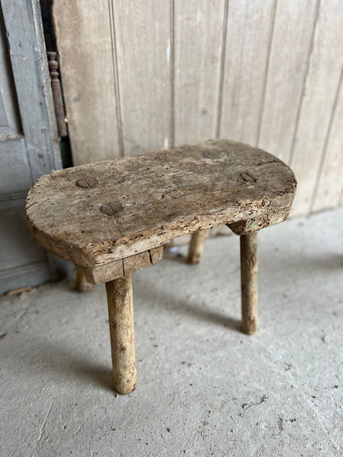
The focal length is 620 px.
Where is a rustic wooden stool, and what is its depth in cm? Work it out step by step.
Position in the image: (154, 215)
Edge pixels: (44, 247), (293, 177)
Size in pixels = √((293 - 44)² + (247 - 177)²) = 259 px
Real size ≈ 42.7 cm
Distance = focal length × real size / size in pixels = 620 × 42.7 / 259 = 102.2 cm
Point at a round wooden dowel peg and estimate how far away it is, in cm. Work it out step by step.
Position in the image: (121, 333)
Edge pixels: (118, 279), (126, 393)
Size in pixels = √((126 - 118)² + (393 - 279)²) = 114 px
Real size ≈ 19.2 cm
Distance = focal length × real size / size in pixels = 620 × 19.2 / 114 = 104.4 cm
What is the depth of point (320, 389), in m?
1.113
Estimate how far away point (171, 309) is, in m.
1.298
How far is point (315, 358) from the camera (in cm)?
117.8
